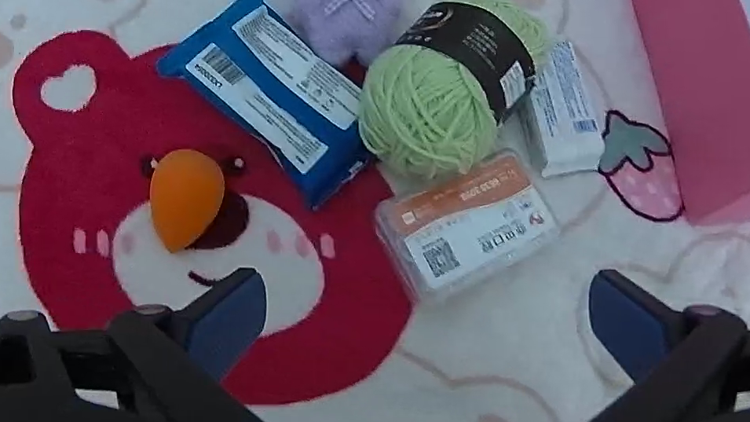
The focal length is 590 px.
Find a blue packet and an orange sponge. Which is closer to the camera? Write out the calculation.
Blue packet: pixel (244, 61), depth ≈ 31.9 cm
Orange sponge: pixel (188, 182), depth ≈ 28.1 cm
Depths: 28.1 < 31.9
Answer: orange sponge
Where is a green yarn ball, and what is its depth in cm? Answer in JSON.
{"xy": [427, 119], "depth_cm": 28.2}
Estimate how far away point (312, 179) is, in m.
0.31
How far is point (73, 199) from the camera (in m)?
0.29
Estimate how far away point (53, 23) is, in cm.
32.6
